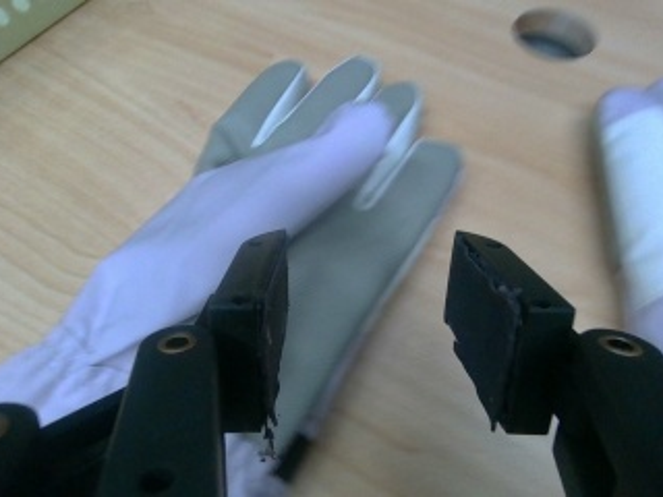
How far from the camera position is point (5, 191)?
21.9 cm

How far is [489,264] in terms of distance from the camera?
86 millimetres

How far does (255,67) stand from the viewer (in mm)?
264

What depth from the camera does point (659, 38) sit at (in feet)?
0.916

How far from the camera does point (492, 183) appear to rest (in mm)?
223

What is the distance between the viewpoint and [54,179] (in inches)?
8.77

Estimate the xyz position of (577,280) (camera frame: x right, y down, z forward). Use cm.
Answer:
(10.7, 1.4, 19.8)

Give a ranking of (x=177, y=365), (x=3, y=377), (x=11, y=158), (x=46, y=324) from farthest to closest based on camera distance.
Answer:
(x=11, y=158), (x=46, y=324), (x=3, y=377), (x=177, y=365)

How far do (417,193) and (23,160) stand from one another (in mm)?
200

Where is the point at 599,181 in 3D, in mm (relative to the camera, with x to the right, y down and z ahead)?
(132, -33, 223)

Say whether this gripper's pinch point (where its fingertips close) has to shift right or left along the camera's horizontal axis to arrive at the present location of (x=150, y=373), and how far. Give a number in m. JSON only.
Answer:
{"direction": "left", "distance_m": 0.032}

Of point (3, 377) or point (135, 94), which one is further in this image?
point (135, 94)

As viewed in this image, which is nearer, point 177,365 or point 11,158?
point 177,365

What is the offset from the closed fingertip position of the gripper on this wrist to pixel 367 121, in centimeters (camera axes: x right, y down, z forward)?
(0.6, -5.2, 5.0)

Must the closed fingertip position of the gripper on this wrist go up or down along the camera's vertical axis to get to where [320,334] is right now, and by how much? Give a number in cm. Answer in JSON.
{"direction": "down", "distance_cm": 2.4}

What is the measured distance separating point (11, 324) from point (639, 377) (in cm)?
21.7

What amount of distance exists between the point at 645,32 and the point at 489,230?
19.1 cm

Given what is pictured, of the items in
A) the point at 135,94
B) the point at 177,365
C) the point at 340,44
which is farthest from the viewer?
the point at 340,44

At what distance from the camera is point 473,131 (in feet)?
0.788

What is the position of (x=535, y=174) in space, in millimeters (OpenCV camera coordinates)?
(102, -37, 226)

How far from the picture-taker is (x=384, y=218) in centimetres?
18.7

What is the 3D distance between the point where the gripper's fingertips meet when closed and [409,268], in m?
0.091

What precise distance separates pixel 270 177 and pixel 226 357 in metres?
0.095

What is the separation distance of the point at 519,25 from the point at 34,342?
0.320 m

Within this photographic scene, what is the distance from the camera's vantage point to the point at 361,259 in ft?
0.574

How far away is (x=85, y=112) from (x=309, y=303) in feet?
0.590

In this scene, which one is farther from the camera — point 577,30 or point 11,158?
point 577,30
